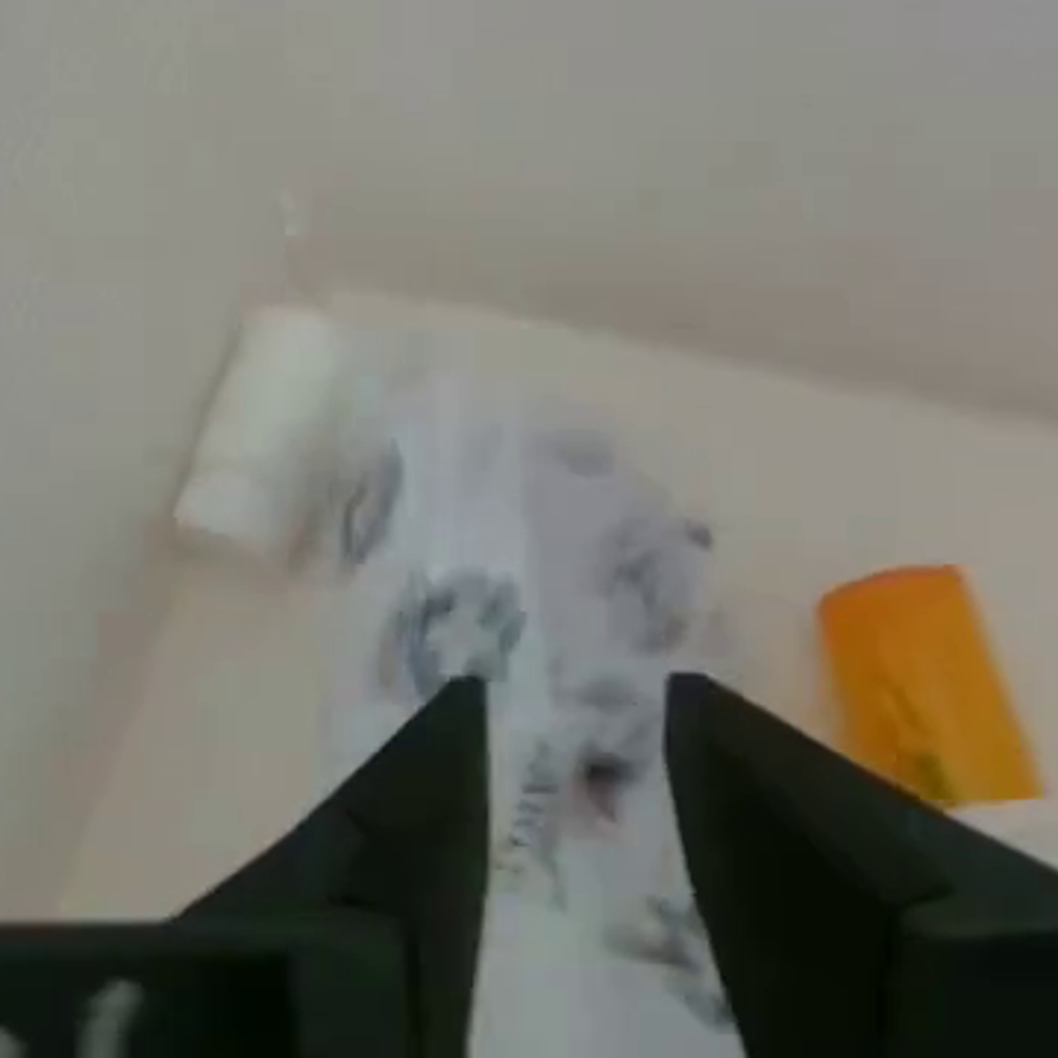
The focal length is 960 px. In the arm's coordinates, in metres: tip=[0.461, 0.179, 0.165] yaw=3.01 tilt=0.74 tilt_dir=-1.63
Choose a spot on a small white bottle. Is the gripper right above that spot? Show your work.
Small white bottle: at (254, 474)
Where the gripper would land: (558, 835)
Error right in the picture ≈ -0.083 m
Error up in the picture ≈ 0.096 m
Picture right, in the arm's axes = (cos(yaw), sin(yaw)) = (cos(3.01), sin(3.01)) = (-0.991, 0.131)
Picture up, in the arm's axes = (-sin(yaw), cos(yaw)) = (-0.131, -0.991)
Move = error right × picture right + error up × picture up = -0.083 × (-0.991, 0.131) + 0.096 × (-0.131, -0.991) = (0.070, -0.106) m
New position = tip + move = (0.461, 0.179) + (0.070, -0.106) = (0.531, 0.073) m
Length of the move = √(0.070² + (-0.106)²) = 0.127 m
Lined up (within 0.02 m)? 0.127 ≥ 0.02, so no
